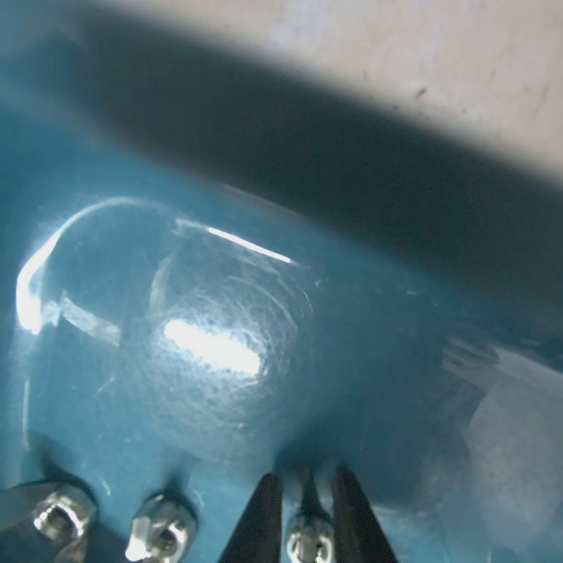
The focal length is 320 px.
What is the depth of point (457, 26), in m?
0.065
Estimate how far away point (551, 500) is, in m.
0.085
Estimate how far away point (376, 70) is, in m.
0.069
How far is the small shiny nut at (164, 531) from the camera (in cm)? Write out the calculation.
Actual size ≈ 1.9 cm
Endpoints: (132, 524), (193, 538)
Size in pixels = sqrt((193 - 132)^2 + (538 - 524)^2) = 63 px
Depth = focal length * actual size / size in pixels = 320 * 1.9 / 63 = 9.7 cm
